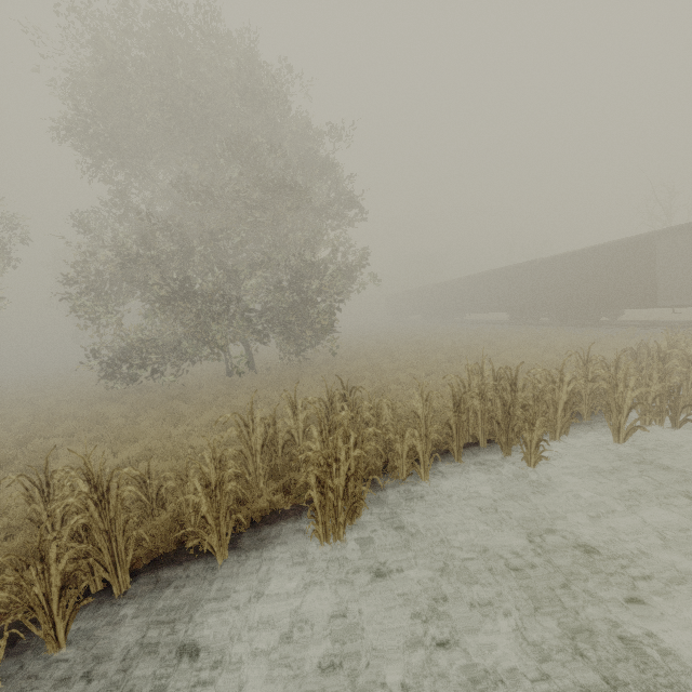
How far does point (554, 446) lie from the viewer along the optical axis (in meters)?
7.88

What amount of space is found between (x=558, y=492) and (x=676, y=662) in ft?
9.41

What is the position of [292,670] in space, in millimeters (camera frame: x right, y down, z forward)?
(-570, 3459, 3684)

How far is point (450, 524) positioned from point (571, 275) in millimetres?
21824

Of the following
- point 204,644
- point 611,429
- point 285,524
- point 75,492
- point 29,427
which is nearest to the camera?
point 204,644

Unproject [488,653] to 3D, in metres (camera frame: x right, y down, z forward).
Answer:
(1.52, 3.30, 3.71)

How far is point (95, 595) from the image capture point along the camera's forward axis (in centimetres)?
482

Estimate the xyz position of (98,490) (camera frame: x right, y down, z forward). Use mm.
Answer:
(-3263, 1907, 4570)

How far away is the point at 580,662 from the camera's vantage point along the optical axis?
356cm

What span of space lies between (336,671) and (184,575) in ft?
8.72

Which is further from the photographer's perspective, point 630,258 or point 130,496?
point 630,258

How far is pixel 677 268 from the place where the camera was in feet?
62.3

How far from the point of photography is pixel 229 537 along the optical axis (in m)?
5.20

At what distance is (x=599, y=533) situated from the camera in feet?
17.1

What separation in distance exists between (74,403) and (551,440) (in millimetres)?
19884

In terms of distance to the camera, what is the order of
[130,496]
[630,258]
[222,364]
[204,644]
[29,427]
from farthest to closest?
1. [222,364]
2. [630,258]
3. [29,427]
4. [130,496]
5. [204,644]

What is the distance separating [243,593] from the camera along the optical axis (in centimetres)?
470

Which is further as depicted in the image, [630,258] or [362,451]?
[630,258]

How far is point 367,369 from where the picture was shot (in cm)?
1673

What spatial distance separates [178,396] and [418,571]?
13281 mm

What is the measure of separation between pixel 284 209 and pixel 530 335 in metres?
17.5

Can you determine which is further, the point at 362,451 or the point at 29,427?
the point at 29,427

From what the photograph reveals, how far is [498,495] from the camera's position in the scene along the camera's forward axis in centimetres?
630
